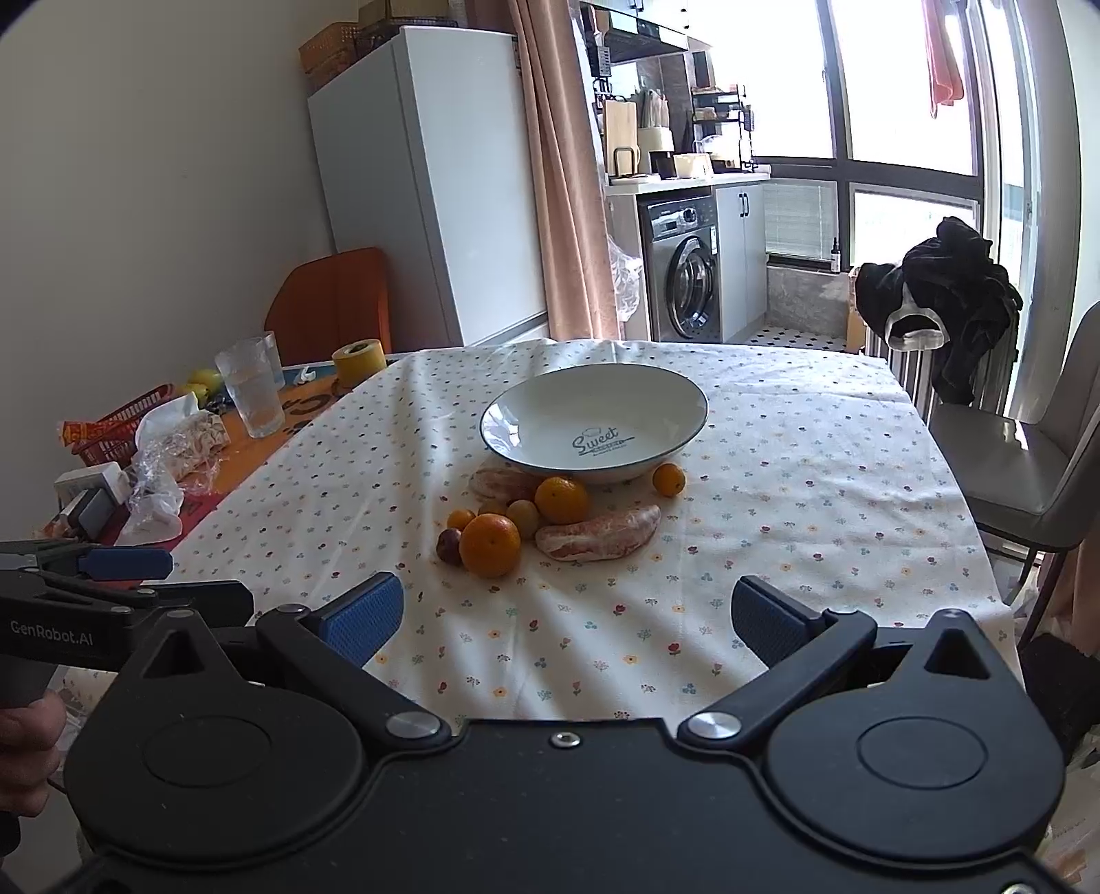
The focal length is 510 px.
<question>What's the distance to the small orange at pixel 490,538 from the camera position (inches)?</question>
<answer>roughly 13.1 in</answer>
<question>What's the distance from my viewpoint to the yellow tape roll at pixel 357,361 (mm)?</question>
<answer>roughly 707 mm</answer>
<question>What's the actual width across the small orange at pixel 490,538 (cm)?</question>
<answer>roughly 4.2 cm</answer>
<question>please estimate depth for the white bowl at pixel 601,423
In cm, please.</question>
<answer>roughly 49.6 cm</answer>
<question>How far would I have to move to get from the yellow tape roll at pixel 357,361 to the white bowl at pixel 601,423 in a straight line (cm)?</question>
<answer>roughly 41.6 cm</answer>
